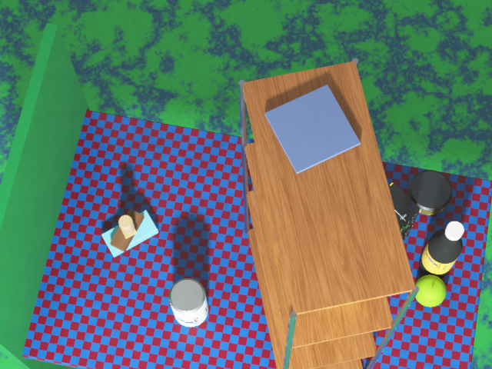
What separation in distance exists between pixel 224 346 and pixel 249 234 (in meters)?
0.222

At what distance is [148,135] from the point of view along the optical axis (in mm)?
2142

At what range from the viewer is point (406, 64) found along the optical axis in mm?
3202

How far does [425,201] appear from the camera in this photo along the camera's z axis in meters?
2.052

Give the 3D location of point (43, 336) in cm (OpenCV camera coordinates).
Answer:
(-38.4, 28.8, 200.8)

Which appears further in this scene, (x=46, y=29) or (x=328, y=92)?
(x=46, y=29)

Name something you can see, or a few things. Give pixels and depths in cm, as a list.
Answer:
- tile (312, 128): 139.6 cm

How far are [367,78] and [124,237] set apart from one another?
1.372 meters

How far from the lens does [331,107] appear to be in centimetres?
140.6

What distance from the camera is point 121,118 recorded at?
2155 millimetres

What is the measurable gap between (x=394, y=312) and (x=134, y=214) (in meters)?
0.532

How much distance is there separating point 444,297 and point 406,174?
26.7 cm

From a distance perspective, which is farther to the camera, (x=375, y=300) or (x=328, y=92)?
(x=375, y=300)

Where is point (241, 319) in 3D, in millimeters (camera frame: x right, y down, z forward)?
(-8, 257, 2015)

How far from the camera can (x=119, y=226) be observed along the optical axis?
2.021 metres

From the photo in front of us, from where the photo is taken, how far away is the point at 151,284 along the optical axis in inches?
80.28

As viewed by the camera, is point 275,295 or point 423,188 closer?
point 275,295

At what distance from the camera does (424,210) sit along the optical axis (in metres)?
2.053
